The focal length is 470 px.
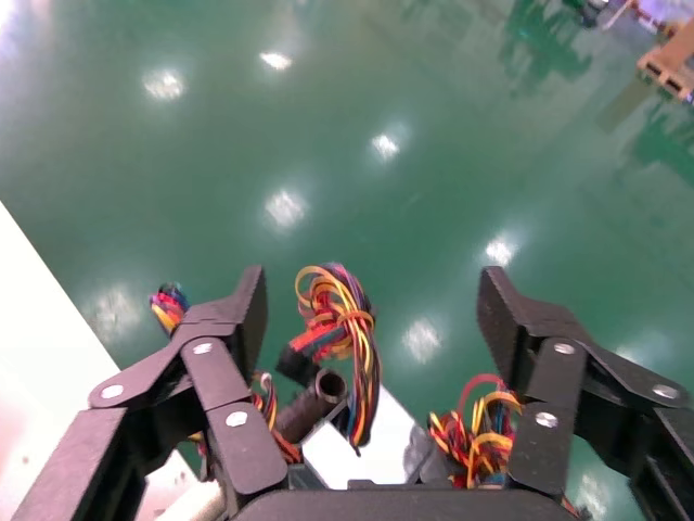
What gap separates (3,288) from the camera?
53.4 centimetres

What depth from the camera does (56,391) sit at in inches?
19.67

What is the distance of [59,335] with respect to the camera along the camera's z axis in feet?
1.747

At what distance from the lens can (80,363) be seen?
52.6 centimetres

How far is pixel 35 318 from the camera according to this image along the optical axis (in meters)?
0.533
